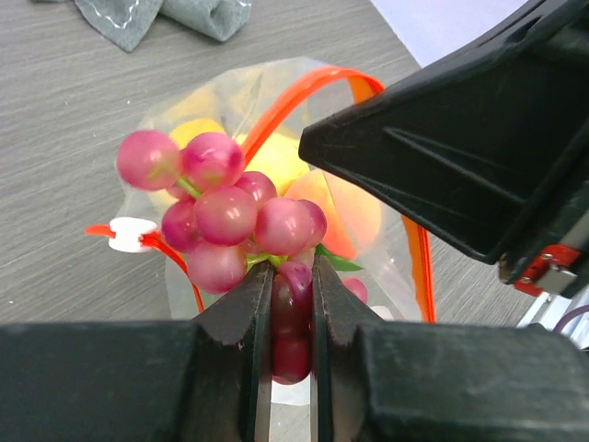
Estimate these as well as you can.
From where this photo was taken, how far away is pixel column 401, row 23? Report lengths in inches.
22.6 in.
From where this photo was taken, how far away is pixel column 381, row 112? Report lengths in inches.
4.6 in.
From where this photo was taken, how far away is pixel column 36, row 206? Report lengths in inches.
11.5 in.
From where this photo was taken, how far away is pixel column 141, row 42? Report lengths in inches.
15.1 in.
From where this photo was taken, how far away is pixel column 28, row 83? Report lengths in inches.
12.8 in.
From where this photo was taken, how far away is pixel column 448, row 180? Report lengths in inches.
4.5 in.
